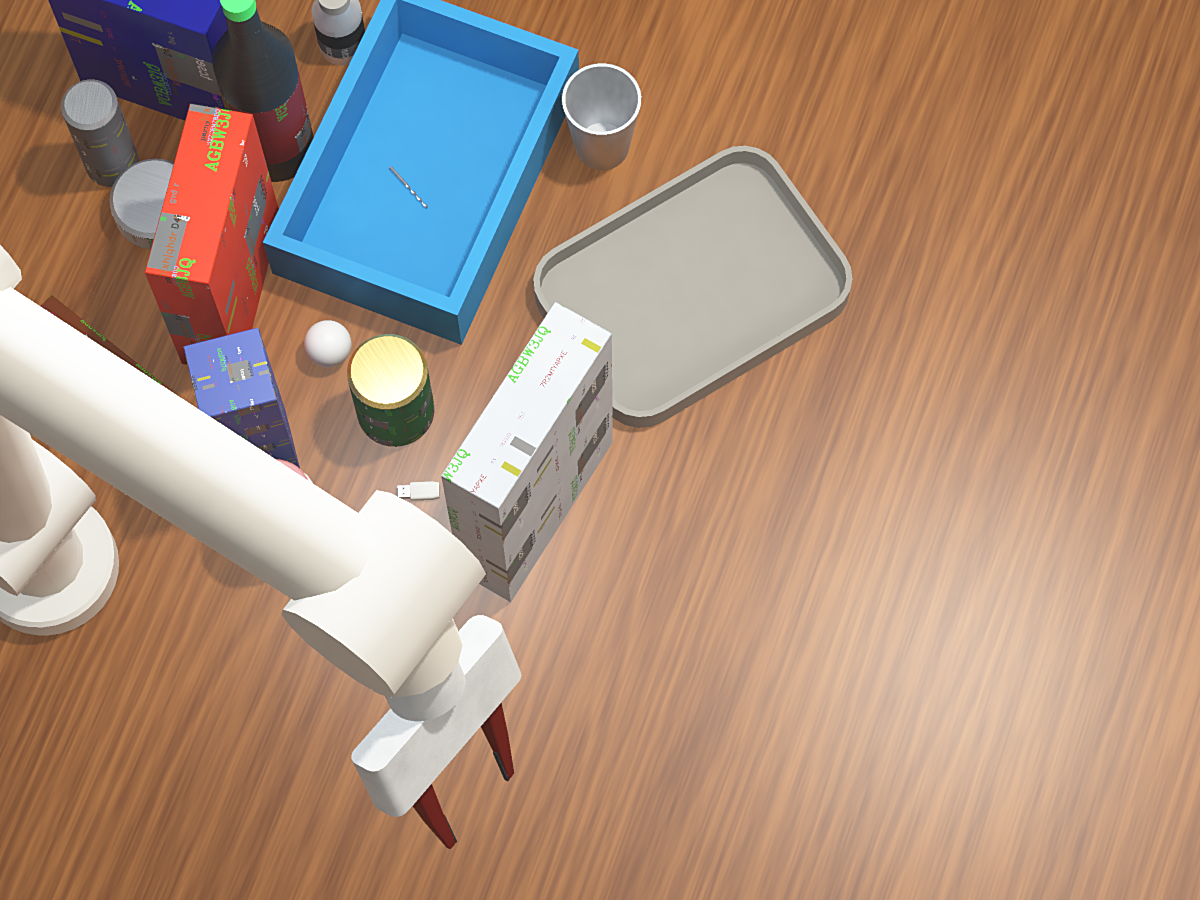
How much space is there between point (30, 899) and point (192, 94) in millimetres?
780

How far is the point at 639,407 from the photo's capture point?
103.61 inches

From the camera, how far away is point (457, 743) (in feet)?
6.80

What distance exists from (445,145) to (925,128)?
0.47 meters

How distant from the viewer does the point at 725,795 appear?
2.51 meters

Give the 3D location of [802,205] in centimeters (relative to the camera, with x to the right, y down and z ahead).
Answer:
(19.6, -23.6, 267.2)

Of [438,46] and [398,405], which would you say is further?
[438,46]

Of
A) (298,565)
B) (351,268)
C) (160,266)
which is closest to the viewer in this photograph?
(298,565)

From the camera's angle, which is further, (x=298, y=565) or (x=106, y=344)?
(x=106, y=344)

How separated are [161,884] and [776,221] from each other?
2.827 feet

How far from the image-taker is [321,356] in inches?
103.01

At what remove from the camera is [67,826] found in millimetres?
2502

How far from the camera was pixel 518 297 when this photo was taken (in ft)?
8.77

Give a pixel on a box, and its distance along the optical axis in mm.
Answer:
(241, 391), 2418 mm

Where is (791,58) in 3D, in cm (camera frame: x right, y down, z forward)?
(19.1, -39.1, 275.9)

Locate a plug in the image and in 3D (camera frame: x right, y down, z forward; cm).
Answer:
(419,491), at (-17.0, 3.9, 260.0)

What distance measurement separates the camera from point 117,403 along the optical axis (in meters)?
1.86

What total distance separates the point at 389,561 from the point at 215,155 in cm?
68.1

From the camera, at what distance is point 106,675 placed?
8.365ft
